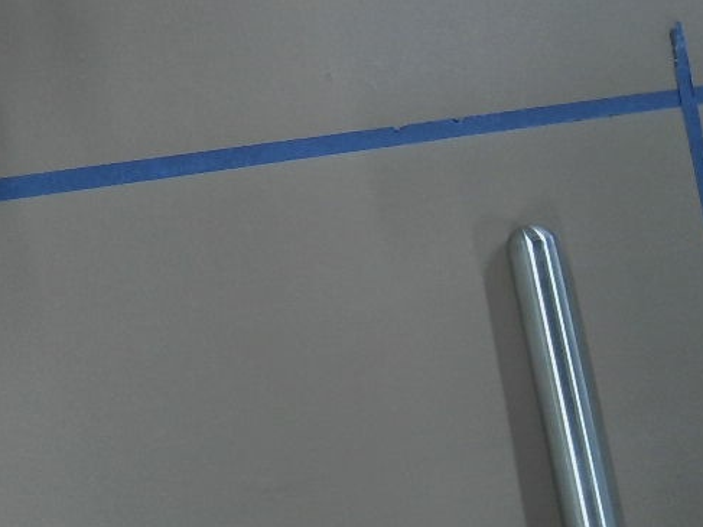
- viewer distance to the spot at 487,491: 33 centimeters
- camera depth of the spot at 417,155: 33 centimeters
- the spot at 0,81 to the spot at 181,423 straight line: 17 centimeters
